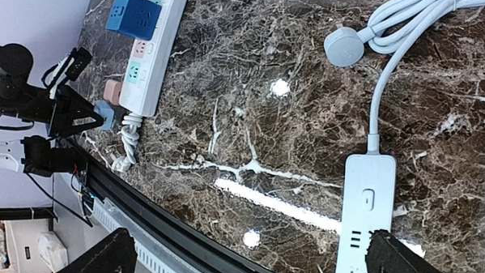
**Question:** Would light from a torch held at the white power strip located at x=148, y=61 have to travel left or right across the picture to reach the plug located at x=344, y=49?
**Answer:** right

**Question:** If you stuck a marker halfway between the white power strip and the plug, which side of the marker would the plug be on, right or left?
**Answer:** right

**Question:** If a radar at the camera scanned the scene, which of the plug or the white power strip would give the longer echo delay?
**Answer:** the white power strip

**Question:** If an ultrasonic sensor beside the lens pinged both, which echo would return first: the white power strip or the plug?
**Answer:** the plug

